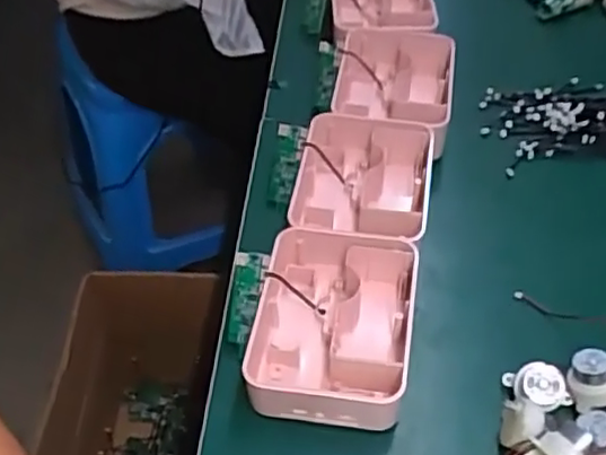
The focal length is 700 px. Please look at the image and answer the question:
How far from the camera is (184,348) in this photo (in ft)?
3.71

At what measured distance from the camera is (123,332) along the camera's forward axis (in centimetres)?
114.8

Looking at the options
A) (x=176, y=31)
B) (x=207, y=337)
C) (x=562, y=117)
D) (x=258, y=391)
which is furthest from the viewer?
(x=207, y=337)

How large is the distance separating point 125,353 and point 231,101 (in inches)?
18.45

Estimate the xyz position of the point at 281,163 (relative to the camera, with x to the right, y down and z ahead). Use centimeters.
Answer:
(-1.6, -5.0, 55.4)

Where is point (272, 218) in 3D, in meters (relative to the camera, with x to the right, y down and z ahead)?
(-0.024, -0.007, 0.560)

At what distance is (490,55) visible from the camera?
751mm

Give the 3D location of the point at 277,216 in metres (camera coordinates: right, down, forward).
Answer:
(-0.021, -0.009, 0.562)

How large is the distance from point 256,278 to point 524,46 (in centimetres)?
45.1

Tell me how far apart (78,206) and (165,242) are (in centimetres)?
17.4

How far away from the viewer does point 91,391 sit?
1227mm

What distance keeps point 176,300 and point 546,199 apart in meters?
0.64

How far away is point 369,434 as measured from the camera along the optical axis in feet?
1.40

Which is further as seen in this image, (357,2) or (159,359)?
(159,359)

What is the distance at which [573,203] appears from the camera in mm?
558

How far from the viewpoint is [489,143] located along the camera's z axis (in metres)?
0.60

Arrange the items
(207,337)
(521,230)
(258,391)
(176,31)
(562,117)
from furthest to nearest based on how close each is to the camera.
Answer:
(207,337) → (176,31) → (562,117) → (521,230) → (258,391)

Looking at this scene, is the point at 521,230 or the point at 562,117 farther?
the point at 562,117

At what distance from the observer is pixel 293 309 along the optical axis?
1.571 ft

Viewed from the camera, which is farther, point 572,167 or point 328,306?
point 572,167

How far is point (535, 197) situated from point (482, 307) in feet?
0.40

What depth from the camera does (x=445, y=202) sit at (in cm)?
56.0

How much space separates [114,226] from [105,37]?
14.81 inches
